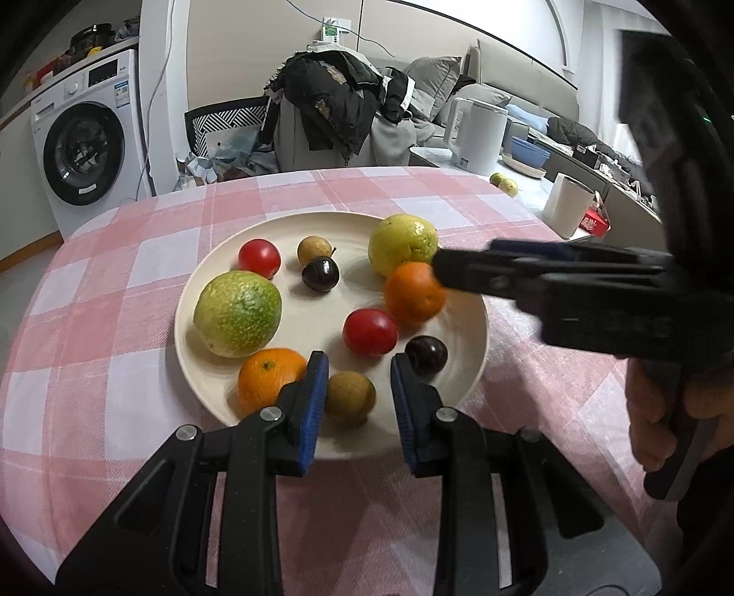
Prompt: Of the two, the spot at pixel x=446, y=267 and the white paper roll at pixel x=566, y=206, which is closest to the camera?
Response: For the spot at pixel x=446, y=267 versus the white paper roll at pixel x=566, y=206, closer to the camera is the spot at pixel x=446, y=267.

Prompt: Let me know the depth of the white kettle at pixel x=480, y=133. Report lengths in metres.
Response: The white kettle at pixel x=480, y=133 sits 0.657 m from the camera.

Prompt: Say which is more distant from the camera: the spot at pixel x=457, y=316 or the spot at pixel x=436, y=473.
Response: Of the spot at pixel x=457, y=316 and the spot at pixel x=436, y=473, the one farther from the camera is the spot at pixel x=457, y=316.

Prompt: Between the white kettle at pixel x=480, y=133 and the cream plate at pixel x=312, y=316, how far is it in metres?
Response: The Euclidean distance from the cream plate at pixel x=312, y=316 to the white kettle at pixel x=480, y=133 measures 0.751 m.

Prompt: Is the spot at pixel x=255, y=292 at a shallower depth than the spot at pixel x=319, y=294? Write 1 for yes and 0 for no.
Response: 1

